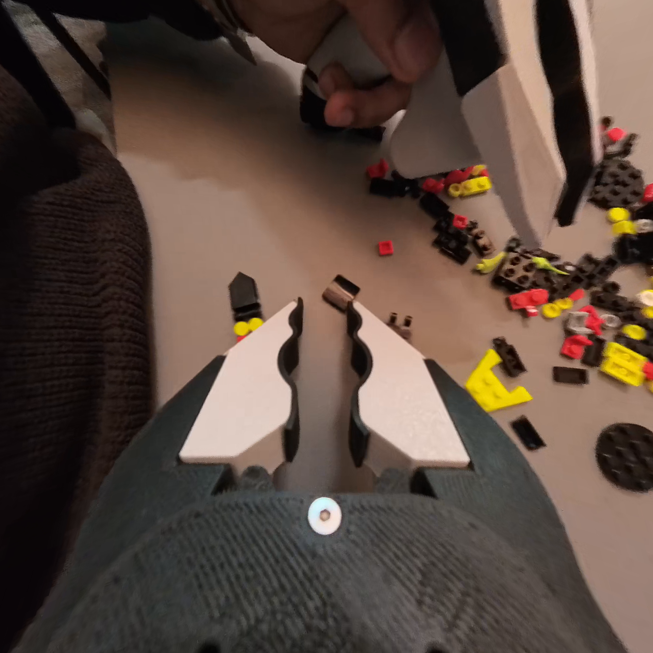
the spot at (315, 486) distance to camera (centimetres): 14.5
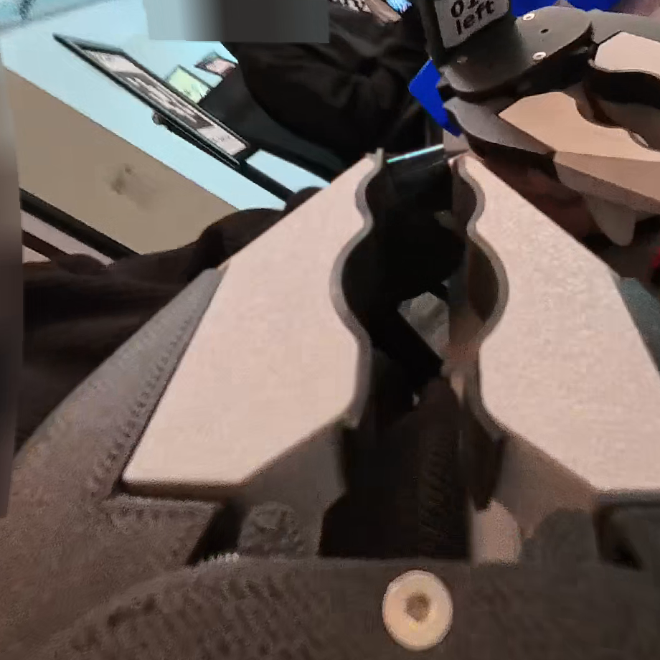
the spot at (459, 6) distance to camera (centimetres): 23.9
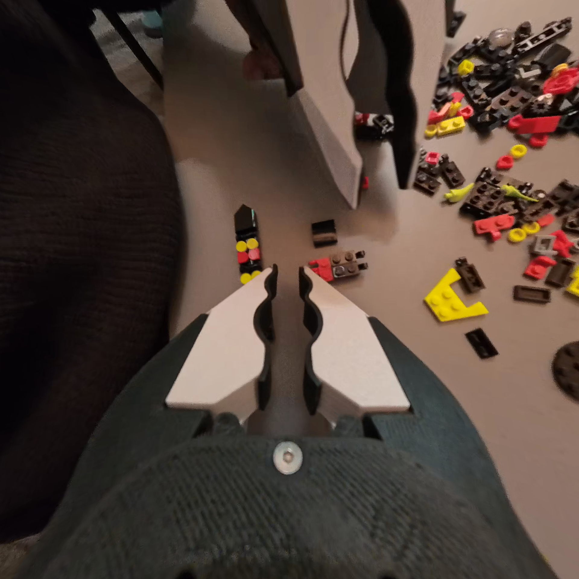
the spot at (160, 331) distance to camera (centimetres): 18.3
